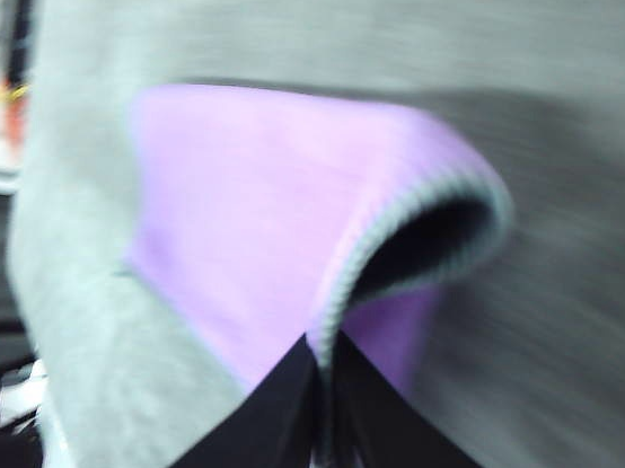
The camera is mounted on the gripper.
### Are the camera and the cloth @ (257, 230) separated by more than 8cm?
Yes

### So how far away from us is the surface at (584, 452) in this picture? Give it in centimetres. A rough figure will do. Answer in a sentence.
The surface at (584, 452) is at a depth of 11cm.

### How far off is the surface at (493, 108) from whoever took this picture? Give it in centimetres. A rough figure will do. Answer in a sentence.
Looking through the camera, the surface at (493, 108) is about 13cm away.

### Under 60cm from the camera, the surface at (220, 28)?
Yes

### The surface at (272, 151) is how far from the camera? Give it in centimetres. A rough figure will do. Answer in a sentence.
The distance from the camera to the surface at (272, 151) is 20cm.

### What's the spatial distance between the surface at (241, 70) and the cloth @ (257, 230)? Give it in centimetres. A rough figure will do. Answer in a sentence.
Measured point to point, the surface at (241, 70) and the cloth @ (257, 230) are 8cm apart.

